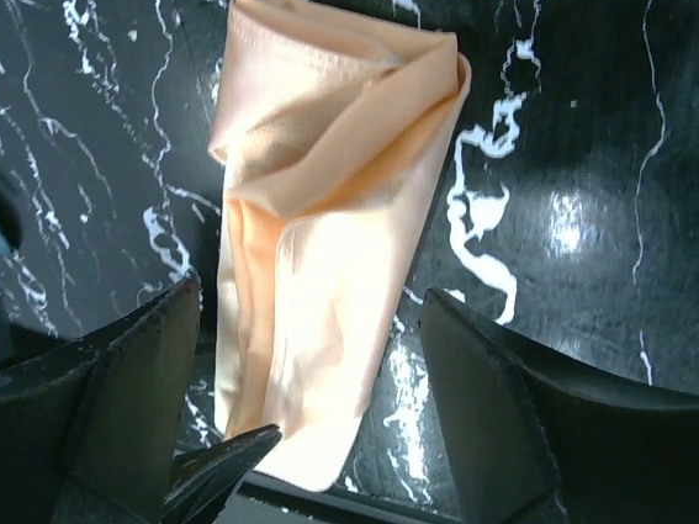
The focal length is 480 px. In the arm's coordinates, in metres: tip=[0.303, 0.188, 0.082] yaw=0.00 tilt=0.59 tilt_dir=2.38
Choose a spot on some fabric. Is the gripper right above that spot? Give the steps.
Fabric: pixel (338, 105)
Going straight down, the gripper lands at: (360, 231)
Gap right in the image ≈ -0.009 m
Gap up in the image ≈ 0.049 m
Image right, in the arm's axes = (cos(yaw), sin(yaw)) = (cos(0.00), sin(0.00)) = (1.000, 0.000)
Image up, in the arm's axes = (-sin(yaw), cos(yaw)) = (0.000, 1.000)
Move = gap right · image right + gap up · image up = -0.009 · (1.000, 0.000) + 0.049 · (0.000, 1.000) = (-0.009, 0.049) m
New position = tip + move = (0.303, 0.188) + (-0.009, 0.049) = (0.294, 0.237) m
Distance to move = √((-0.009)² + 0.049²) = 0.050 m
Lined up (within 0.02 m)? 0.050 ≥ 0.02, so no
